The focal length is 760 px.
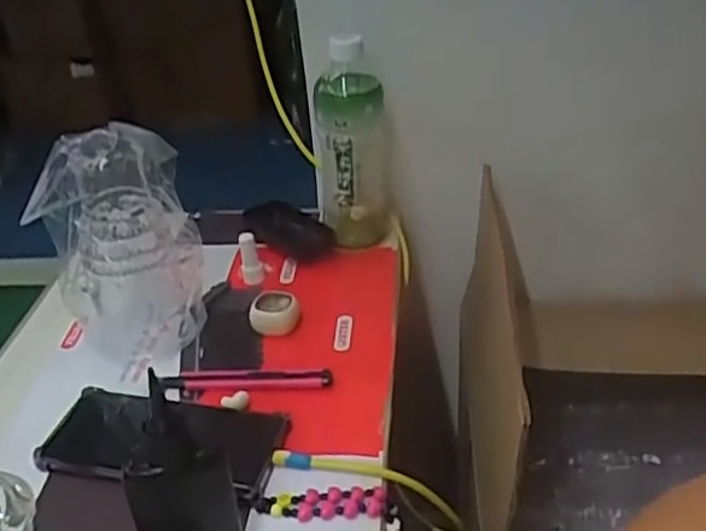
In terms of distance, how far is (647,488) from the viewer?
791mm

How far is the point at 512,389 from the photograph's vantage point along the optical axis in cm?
89.1

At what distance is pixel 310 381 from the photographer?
0.591 meters

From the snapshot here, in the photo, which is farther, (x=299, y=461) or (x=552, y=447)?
(x=552, y=447)

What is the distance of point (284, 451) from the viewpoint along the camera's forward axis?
0.524 metres

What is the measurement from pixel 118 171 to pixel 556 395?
54.2cm

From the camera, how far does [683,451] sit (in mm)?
823

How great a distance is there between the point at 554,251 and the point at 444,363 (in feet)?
0.708

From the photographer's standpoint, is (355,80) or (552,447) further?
(552,447)

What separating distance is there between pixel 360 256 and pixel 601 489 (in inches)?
13.88

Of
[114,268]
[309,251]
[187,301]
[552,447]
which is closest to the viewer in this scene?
[114,268]

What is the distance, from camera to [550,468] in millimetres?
832

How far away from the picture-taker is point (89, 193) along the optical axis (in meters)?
0.568

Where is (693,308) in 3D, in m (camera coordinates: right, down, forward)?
(0.390, 0.049, 0.877)

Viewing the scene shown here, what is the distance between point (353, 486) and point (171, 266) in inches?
9.37

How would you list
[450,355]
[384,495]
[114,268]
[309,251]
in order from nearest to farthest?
[384,495] → [114,268] → [309,251] → [450,355]

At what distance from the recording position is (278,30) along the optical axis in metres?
0.790

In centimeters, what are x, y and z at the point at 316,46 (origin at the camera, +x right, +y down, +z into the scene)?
(-3.3, -20.1, 70.2)

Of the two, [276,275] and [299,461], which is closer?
[299,461]

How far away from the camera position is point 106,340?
618mm

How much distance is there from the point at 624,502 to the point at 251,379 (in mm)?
430

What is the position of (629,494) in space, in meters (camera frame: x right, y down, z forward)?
(0.285, 0.236, 0.788)

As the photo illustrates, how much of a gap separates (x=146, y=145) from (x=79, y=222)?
7.7 cm
